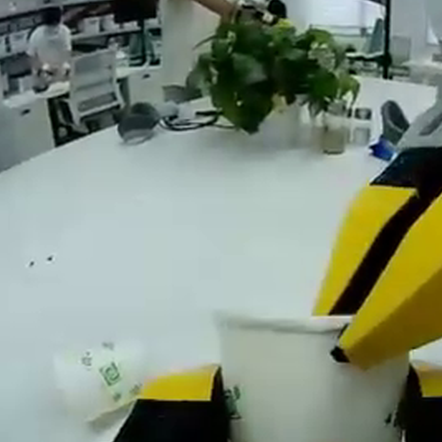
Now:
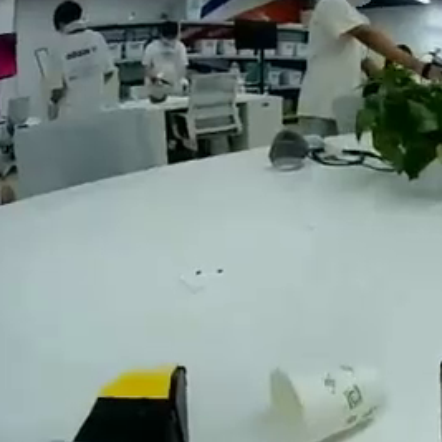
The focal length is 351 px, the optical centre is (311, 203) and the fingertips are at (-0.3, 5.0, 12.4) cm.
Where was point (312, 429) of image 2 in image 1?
[74, 407]
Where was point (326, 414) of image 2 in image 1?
[86, 393]
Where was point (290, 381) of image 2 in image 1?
[54, 365]
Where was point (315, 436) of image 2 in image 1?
[92, 411]
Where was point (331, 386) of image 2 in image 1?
[89, 365]
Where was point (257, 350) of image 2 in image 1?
[70, 330]
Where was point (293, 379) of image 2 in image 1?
[56, 363]
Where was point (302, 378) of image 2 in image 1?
[63, 360]
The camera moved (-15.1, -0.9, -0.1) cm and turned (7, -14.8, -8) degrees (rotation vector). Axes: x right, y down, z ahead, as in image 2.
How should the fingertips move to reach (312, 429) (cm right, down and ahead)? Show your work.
In image 1: (74, 407)
Lens distortion: too large to triangulate
Depth ≈ 22.3 cm
Right of the camera ≈ 0.1 cm
Down from the camera ≈ 16.9 cm
Offset = (right, down, depth) − fingertips = (0.1, 16.9, 22.3) − (-0.3, 5.0, 12.4) = (0.4, 11.9, 9.9) cm
Is that point where the fingertips would close? no
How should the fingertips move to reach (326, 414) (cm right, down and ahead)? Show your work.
In image 1: (86, 393)
Lens distortion: too large to triangulate
Depth ≈ 23.2 cm
Right of the camera ≈ 1.2 cm
Down from the camera ≈ 16.1 cm
Offset = (right, down, depth) − fingertips = (1.2, 16.1, 23.2) − (-0.3, 5.0, 12.4) = (1.5, 11.1, 10.8) cm
Is that point where the fingertips would close? no
